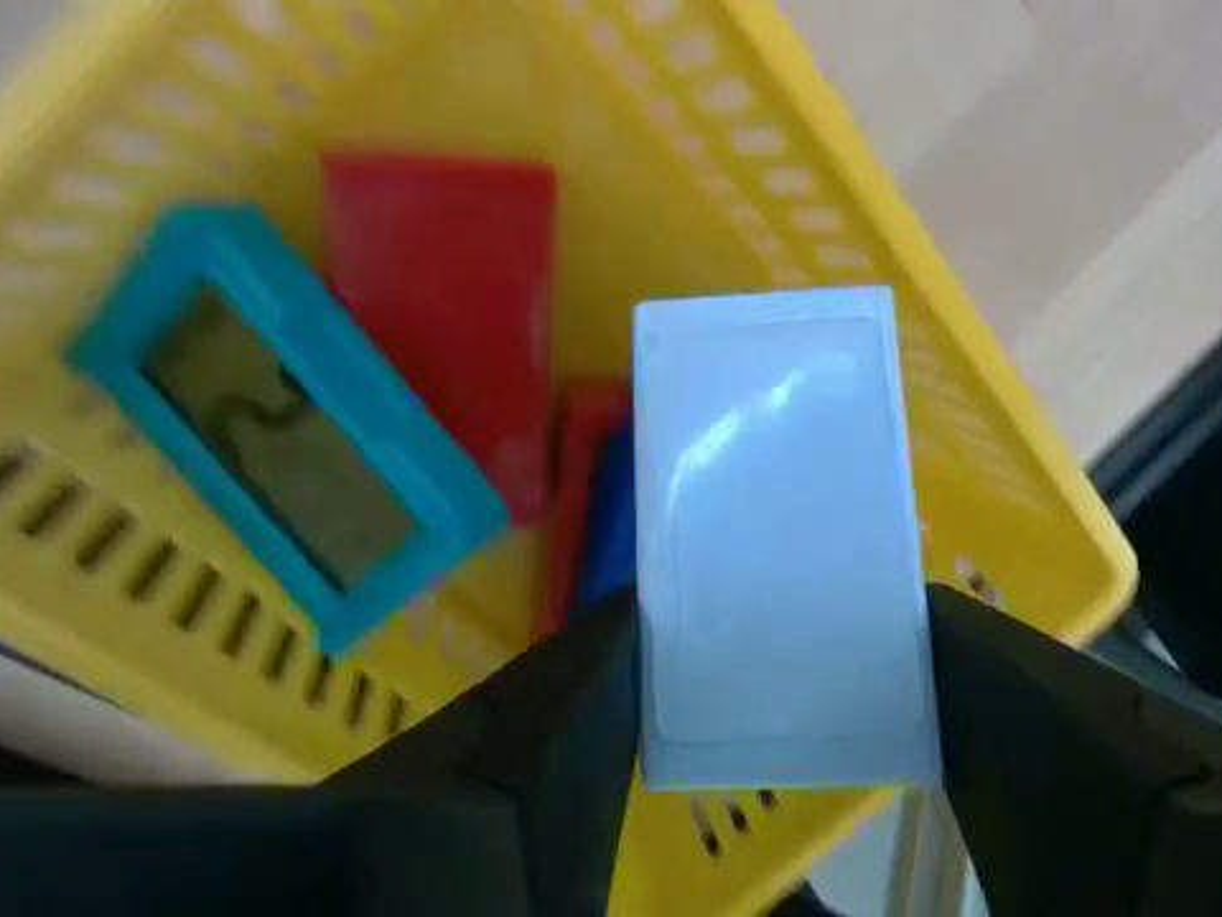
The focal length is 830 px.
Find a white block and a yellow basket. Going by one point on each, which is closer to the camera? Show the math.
White block: at (782, 533), depth ~ 9.7 cm
Yellow basket: at (994, 485), depth ~ 14.2 cm
Comparison: 9.7 < 14.2
Answer: white block
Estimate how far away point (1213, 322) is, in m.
0.198
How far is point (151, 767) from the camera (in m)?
0.166
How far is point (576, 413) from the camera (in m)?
0.150
